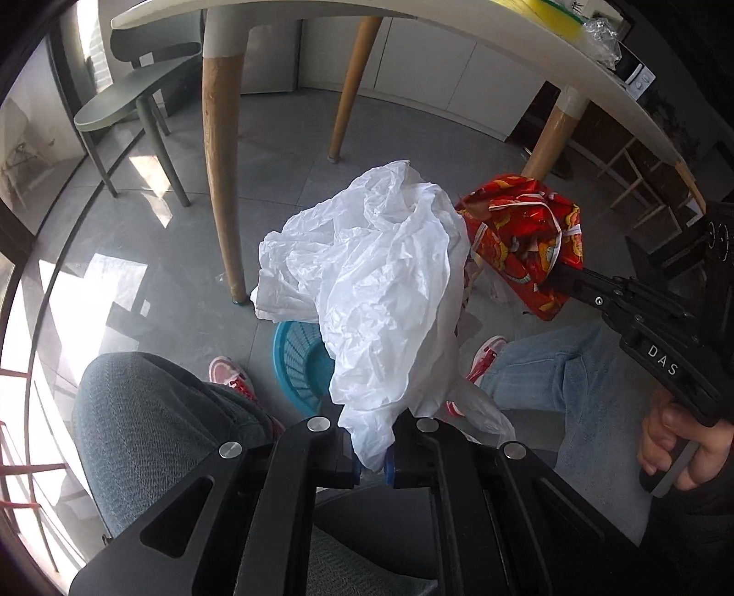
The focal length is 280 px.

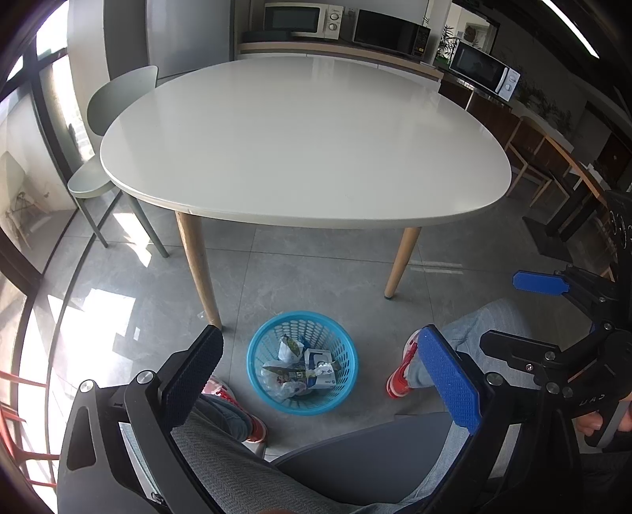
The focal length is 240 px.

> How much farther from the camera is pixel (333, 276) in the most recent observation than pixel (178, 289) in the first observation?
0.271 m
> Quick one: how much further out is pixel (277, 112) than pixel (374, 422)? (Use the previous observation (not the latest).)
Around 0.964 m
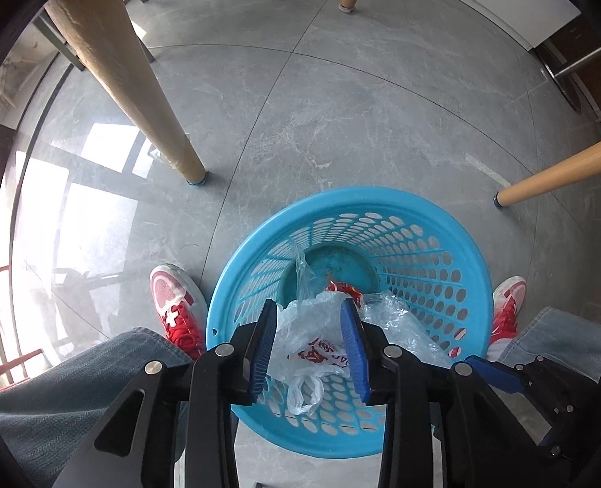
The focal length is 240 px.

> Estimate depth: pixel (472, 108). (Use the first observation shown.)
Around 1.140 m
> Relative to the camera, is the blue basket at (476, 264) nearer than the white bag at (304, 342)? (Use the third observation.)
Yes
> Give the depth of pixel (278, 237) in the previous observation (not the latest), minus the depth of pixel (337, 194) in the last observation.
0.853 m
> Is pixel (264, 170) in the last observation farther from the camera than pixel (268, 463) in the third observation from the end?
Yes
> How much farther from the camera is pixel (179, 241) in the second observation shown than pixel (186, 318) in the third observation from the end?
0.323 m
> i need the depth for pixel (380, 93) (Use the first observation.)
Around 1.200 m
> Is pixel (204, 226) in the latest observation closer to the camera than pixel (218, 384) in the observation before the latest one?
Yes
